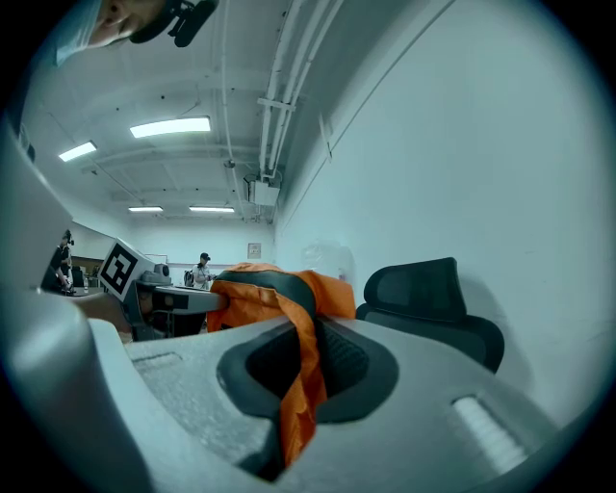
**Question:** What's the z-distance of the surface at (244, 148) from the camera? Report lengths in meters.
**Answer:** Around 2.500 m

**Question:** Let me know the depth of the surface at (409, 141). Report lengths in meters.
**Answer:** Around 0.477 m

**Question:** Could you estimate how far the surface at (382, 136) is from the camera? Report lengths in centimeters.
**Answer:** Around 61.7 cm

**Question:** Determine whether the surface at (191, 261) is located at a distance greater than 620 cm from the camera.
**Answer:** No

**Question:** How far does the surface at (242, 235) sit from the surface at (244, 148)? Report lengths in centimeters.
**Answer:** Around 323.0 cm

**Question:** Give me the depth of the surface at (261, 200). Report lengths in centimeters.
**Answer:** Around 341.9 cm

